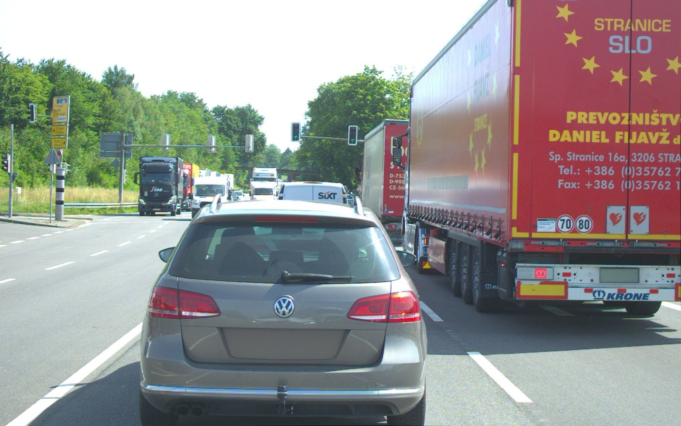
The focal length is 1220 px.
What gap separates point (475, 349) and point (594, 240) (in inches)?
70.5

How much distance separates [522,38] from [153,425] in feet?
30.1

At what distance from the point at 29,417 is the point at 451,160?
12.8m

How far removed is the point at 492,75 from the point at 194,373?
31.3 ft

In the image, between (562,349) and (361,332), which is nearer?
(361,332)

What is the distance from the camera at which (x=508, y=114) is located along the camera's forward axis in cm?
1394

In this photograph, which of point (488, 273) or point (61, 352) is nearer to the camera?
point (61, 352)

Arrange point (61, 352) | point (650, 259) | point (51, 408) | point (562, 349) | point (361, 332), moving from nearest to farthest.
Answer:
point (361, 332) < point (51, 408) < point (61, 352) < point (562, 349) < point (650, 259)

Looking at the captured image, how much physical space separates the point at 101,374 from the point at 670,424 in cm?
462

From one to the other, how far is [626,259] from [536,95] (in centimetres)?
448

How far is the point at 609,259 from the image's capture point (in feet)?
54.6

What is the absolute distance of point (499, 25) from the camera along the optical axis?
14.9 metres

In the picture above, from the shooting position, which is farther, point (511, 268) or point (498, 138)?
point (498, 138)

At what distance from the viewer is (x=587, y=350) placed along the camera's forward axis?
1243 cm

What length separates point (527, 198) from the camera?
12.9m

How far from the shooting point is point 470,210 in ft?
57.4

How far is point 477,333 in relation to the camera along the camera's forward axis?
13659 mm

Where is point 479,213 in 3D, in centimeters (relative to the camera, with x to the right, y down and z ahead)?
(190, 7, 1634)

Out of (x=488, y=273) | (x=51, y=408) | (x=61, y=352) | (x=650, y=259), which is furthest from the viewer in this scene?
(x=488, y=273)

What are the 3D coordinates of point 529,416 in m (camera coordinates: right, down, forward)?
(1.34, 1.45, 8.53)

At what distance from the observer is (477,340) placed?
42.5ft

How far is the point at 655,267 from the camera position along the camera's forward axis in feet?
47.8

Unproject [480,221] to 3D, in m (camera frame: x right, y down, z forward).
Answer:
(1.89, 0.17, 16.15)
